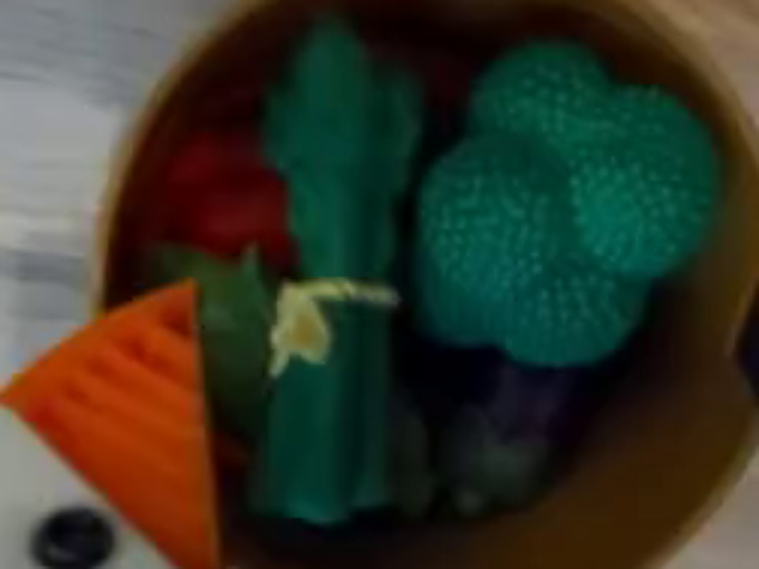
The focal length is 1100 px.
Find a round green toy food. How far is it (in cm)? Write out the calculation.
Position in the image: (567, 203)
Edge pixels: (485, 344), (633, 88)
Size in pixels = √((633 − 485)² + (344 − 88)²) = 296 px
Actual size ≈ 5.8 cm
Distance = focal length × actual size ÷ size in pixels = 1100 × 5.8 ÷ 296 = 21.6 cm
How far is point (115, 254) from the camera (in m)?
0.212
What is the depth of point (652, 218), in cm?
21.0
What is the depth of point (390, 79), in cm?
23.0
